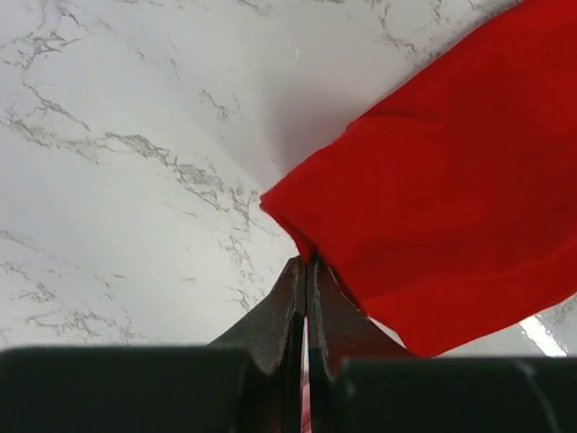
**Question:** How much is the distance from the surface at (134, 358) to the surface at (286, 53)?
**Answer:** Estimated: 19.9 cm.

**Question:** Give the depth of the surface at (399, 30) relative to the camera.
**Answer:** Close to 20.1 cm.

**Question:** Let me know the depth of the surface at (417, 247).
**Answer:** The surface at (417, 247) sits about 24.4 cm away.

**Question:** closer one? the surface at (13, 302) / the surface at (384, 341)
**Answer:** The surface at (384, 341), I think.

